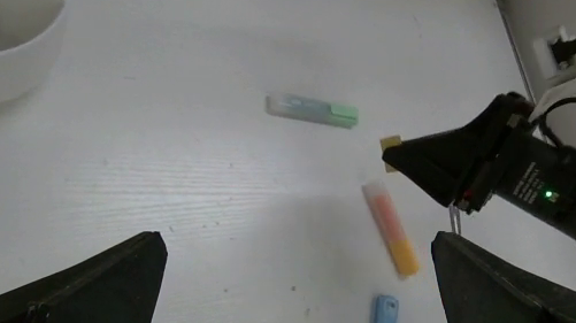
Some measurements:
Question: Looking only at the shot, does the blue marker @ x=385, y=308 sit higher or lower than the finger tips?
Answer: Lower

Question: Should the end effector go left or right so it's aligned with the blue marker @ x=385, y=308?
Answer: right

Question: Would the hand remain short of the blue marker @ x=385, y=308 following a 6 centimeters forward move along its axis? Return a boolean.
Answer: True

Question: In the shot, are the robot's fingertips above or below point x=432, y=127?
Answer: Below

